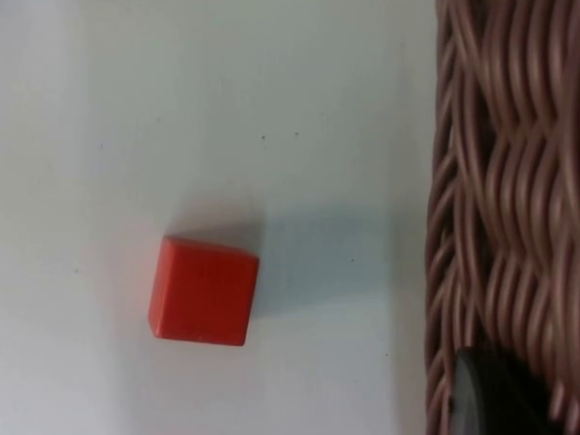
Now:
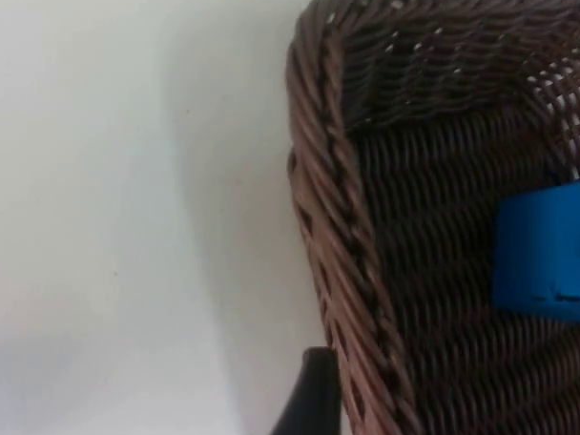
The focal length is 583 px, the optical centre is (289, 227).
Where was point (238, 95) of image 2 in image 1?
out of view
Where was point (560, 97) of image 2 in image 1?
out of view
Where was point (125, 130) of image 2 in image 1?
out of view
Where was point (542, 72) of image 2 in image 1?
out of view
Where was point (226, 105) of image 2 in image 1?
out of view
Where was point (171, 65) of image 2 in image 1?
out of view
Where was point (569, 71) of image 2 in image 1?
out of view
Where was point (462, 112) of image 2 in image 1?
out of view
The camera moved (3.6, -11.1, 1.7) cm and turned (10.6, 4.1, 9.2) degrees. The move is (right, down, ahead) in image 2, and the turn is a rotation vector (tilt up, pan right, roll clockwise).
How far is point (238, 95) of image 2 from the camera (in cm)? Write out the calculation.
In image 1: out of view, so can't triangulate
Depth: about 24.8 cm
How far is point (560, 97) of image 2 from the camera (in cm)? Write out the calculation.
In image 1: out of view, so can't triangulate
Depth: about 28.4 cm
